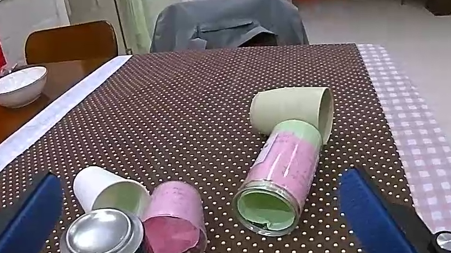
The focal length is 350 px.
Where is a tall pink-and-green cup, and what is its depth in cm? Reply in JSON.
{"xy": [277, 177], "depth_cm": 31.4}
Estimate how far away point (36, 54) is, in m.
1.25
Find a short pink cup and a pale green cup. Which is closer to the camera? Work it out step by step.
Short pink cup: pixel (174, 227), depth ≈ 29.8 cm
Pale green cup: pixel (291, 107), depth ≈ 43.4 cm
Comparison: 29.8 < 43.4
Closer to the camera: short pink cup
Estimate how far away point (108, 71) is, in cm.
88.1
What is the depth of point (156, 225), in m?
0.30
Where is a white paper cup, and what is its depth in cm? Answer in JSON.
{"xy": [109, 190], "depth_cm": 33.6}
